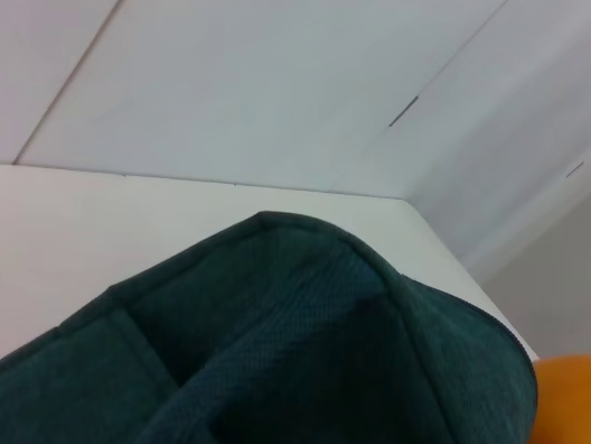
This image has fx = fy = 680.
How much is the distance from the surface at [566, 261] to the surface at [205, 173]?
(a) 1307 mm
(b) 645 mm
(a) 1307 mm
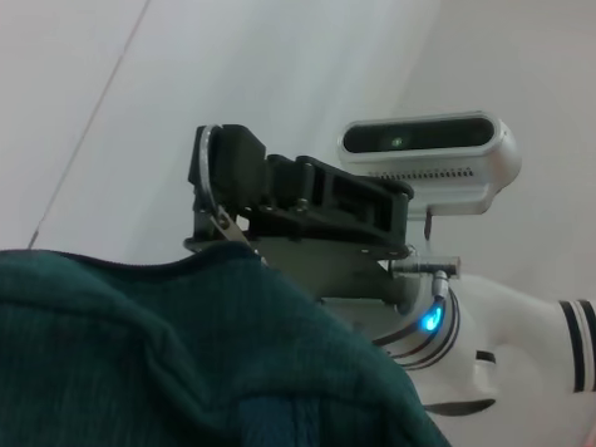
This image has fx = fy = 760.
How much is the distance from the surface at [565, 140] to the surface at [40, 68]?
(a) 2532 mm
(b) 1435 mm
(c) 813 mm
(b) 1435 mm
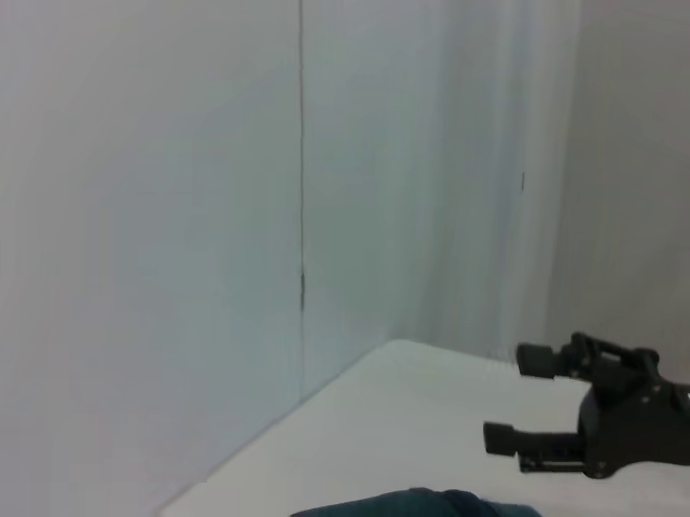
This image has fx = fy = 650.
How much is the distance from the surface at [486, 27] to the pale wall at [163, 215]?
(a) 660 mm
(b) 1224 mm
(a) 660 mm
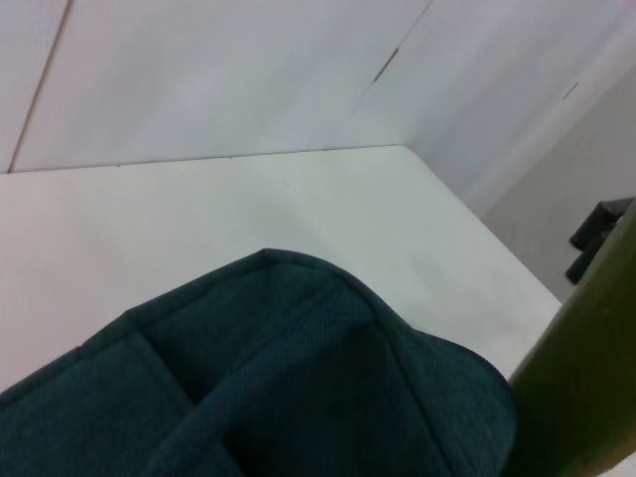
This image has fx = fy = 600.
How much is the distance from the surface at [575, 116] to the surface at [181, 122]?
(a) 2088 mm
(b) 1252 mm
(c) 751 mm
(b) 1252 mm
